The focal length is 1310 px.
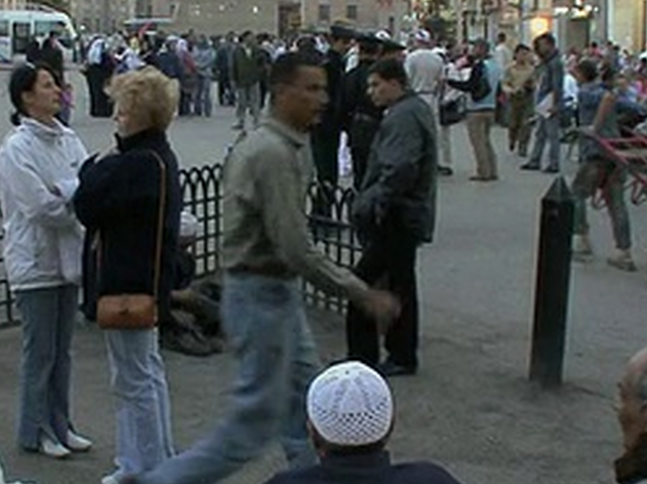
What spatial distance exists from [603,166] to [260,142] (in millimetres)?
6824

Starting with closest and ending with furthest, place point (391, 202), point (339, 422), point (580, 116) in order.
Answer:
point (339, 422) → point (391, 202) → point (580, 116)

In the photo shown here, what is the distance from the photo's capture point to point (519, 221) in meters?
13.9

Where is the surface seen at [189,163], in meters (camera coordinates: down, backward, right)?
(-1.09, -18.11, -1.86)

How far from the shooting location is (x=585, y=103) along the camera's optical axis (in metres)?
16.6

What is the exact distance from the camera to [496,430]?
22.7ft

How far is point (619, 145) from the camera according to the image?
11562 millimetres

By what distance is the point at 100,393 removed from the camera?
24.1 ft

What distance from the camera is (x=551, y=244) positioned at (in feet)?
24.8

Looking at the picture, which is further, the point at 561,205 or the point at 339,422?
the point at 561,205

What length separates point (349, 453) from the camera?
3.20 meters

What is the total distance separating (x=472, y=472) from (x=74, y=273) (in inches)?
81.5

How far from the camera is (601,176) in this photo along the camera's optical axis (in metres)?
11.4

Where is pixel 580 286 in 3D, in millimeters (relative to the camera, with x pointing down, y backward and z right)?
(351, -10784, 2053)

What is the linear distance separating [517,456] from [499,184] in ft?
34.6

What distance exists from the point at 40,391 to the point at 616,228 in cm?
664

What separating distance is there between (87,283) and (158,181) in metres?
1.25

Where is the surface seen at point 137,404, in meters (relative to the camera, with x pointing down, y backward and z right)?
(0.68, -5.51, -0.78)

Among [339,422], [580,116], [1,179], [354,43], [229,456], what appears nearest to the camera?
[339,422]

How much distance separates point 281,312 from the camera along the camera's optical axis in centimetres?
521

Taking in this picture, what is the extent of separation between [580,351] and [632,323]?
1046mm

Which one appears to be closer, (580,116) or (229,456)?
(229,456)

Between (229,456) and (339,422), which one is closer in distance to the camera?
(339,422)
